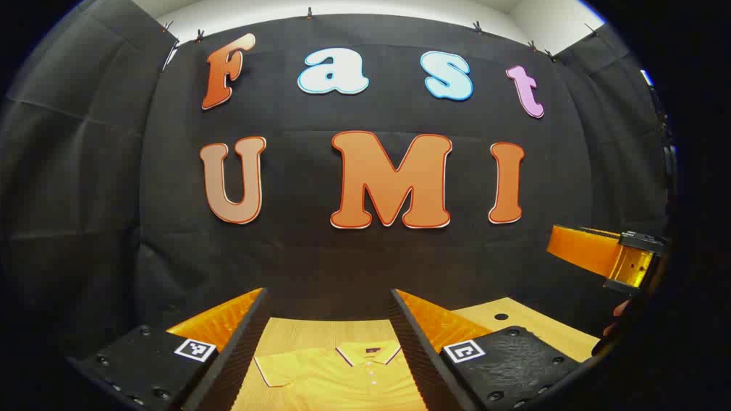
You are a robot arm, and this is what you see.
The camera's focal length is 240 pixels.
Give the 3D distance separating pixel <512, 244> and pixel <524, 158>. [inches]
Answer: Roughly 14.9 inches.
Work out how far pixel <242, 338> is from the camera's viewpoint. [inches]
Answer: 3.3 inches, roughly.
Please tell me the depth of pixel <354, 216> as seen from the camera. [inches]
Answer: Roughly 27.5 inches.
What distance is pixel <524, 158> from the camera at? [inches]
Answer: 28.7 inches.
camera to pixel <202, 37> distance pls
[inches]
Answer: It's about 25.4 inches away.
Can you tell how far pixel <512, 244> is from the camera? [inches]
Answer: Its depth is about 30.3 inches.
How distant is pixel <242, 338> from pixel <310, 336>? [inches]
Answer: Looks like 26.1 inches.
